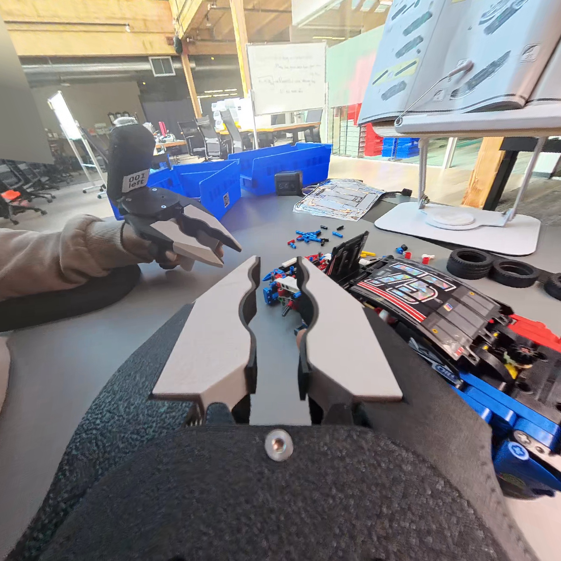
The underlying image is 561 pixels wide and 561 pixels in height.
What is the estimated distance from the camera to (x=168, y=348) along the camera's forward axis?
75 mm

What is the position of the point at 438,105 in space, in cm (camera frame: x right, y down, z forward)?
(22.5, -24.9, 33.6)

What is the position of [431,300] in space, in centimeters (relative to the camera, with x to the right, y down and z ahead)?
(11.1, 1.4, 17.3)

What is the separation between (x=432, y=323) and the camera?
0.16 metres

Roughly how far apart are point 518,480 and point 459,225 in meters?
0.38

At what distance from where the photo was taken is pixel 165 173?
2.171 ft

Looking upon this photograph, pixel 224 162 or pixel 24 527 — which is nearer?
pixel 24 527

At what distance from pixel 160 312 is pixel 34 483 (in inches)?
6.84

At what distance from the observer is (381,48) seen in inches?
15.89

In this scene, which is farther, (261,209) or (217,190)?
(261,209)

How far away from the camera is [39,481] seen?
0.539 ft

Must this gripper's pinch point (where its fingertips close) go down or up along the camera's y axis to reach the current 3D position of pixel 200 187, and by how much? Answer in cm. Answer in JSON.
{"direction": "up", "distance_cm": 16.5}

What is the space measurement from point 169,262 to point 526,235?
1.763 feet

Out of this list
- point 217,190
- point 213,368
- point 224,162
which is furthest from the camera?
point 224,162

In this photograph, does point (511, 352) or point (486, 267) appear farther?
point (486, 267)

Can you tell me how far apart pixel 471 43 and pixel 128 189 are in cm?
48.6

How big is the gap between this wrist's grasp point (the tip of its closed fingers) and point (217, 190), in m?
0.45

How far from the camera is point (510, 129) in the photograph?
29.2 cm

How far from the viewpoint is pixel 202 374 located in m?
0.07

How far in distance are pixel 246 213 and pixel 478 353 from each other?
54.0cm

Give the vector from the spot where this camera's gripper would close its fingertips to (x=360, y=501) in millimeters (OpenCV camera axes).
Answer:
(14, 54, -110)

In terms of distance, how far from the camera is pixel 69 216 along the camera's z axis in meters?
3.22

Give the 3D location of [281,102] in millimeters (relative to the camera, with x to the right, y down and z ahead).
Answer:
(12, -2066, 2731)

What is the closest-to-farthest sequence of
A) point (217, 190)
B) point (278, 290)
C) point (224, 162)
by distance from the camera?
point (278, 290) → point (217, 190) → point (224, 162)

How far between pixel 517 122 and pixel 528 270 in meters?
0.17

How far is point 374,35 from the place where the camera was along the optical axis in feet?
12.40

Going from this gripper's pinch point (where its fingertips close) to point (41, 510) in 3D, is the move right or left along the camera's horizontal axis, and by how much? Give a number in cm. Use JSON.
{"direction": "left", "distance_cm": 4.9}
